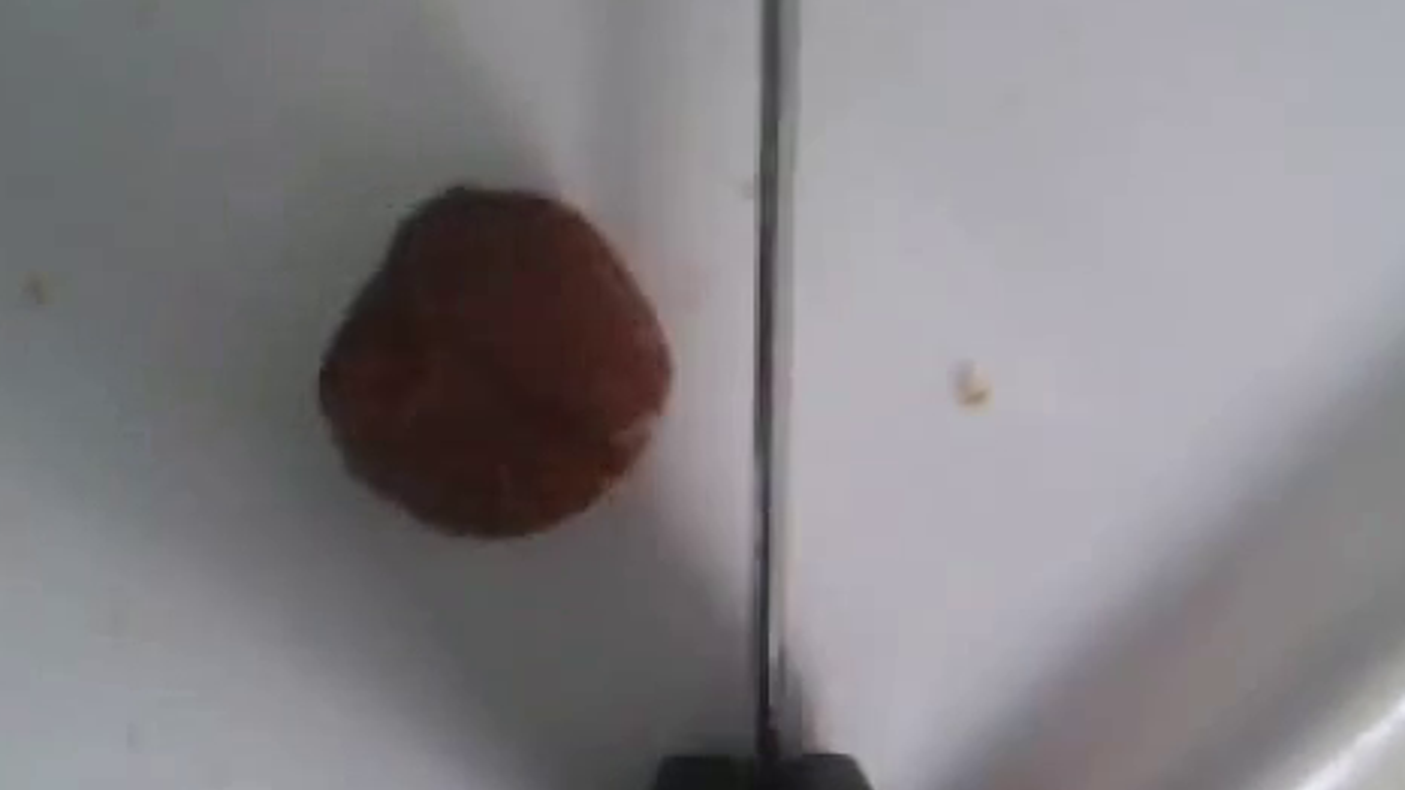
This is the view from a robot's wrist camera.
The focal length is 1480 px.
Before I do anything, I need to know how wide the date is. Use centimetres.
Answer: 2.3 cm
Guess how far the skewer is from the lens. Use centimetres.
Answer: 11.2 cm
Compute the norm of the vector from the date at (x=498, y=366) to the skewer at (x=776, y=242). Use centimetres.
Answer: 2.4 cm
